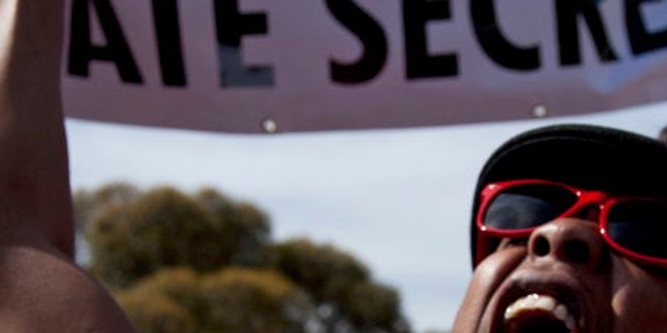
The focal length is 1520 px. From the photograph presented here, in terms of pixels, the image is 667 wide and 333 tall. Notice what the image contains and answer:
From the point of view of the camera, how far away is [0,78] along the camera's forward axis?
1622 millimetres

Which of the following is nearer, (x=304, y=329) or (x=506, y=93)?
(x=506, y=93)

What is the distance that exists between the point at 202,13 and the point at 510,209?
71.1 inches

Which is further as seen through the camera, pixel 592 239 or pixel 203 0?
pixel 203 0

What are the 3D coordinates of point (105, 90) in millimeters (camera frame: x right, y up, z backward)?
(-495, 165, -3309)

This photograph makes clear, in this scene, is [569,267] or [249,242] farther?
[249,242]

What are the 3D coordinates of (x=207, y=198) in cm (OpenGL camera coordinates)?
(-241, -62, -2932)

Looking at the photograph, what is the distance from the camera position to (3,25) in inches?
65.7

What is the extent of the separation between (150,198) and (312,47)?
25.1 meters

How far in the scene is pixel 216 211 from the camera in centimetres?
2884

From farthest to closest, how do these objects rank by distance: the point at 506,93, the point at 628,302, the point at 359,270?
the point at 359,270 → the point at 506,93 → the point at 628,302

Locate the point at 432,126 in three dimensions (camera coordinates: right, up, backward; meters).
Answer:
(0.22, 0.09, -3.35)

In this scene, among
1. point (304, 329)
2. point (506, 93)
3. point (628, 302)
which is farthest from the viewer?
point (304, 329)

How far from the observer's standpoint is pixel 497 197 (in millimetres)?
1695

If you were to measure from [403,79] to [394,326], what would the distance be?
2556 cm

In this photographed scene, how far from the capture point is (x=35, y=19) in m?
1.66

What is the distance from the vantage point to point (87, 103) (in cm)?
332

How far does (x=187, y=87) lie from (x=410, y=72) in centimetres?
49

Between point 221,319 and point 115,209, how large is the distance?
17.8ft

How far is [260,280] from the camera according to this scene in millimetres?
25738

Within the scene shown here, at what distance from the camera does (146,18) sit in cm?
338

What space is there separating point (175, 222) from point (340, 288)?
341cm

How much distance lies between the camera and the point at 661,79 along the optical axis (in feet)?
10.7
